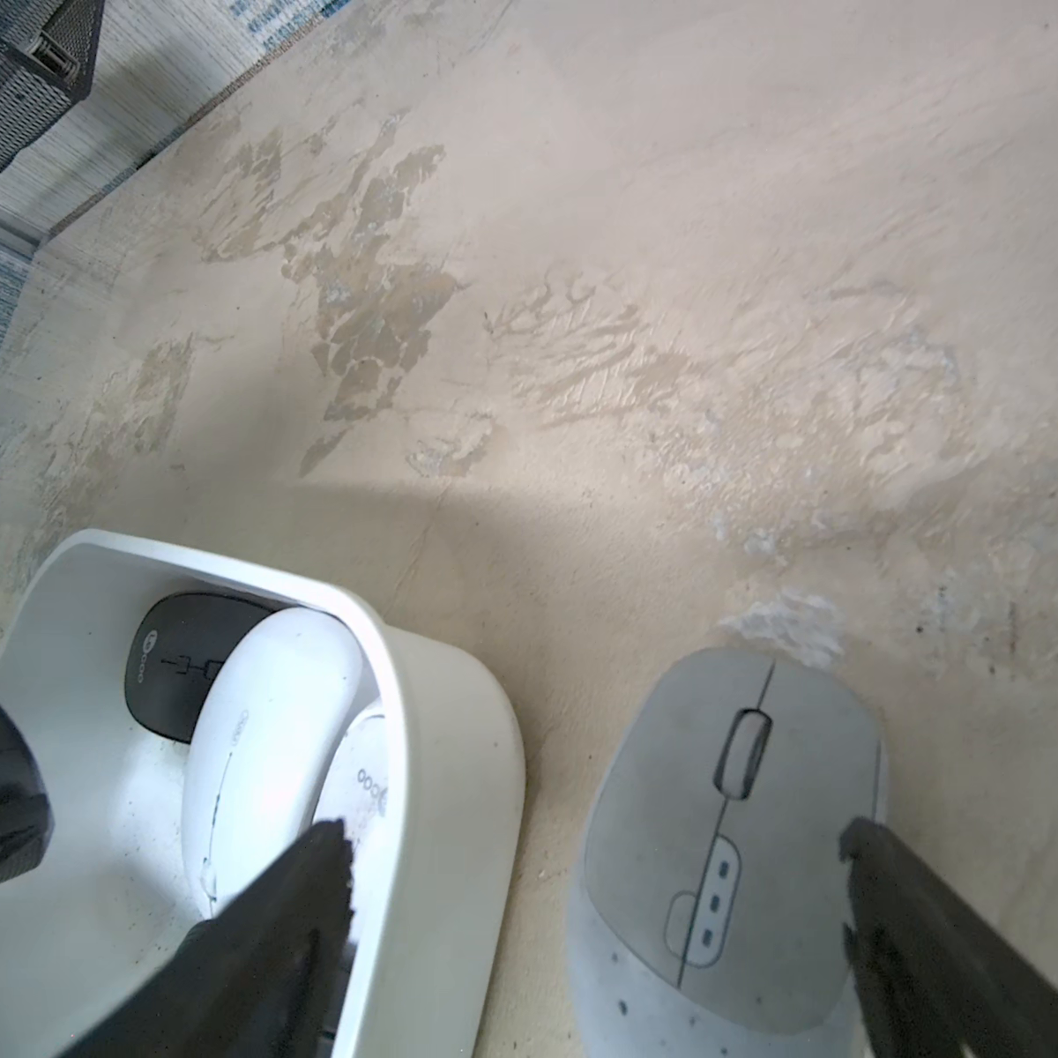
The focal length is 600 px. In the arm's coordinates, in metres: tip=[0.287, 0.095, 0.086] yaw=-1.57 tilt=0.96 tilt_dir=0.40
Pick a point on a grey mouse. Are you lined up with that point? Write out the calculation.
Grey mouse: at (730, 825)
Going straight down, the gripper lands at: (683, 845)
Offset right in the picture ≈ 0.009 m
Offset up in the picture ≈ 0.004 m
Picture right, in the arm's axes = (cos(yaw), sin(yaw)) = (cos(-1.57), sin(-1.57)) = (0.001, -1.000)
Picture up, in the arm's axes = (-sin(yaw), cos(yaw)) = (1.000, 0.001)
Move = offset right × picture right + offset up × picture up = 0.009 × (0.001, -1.000) + 0.004 × (1.000, 0.001) = (0.004, -0.009) m
Goal = tip + move = (0.287, 0.095) + (0.004, -0.009) = (0.291, 0.086) m
Distance to move = √(0.004² + (-0.009)²) = 0.010 m
Lined up (within 0.02 m)? 0.010 < 0.02, so yes
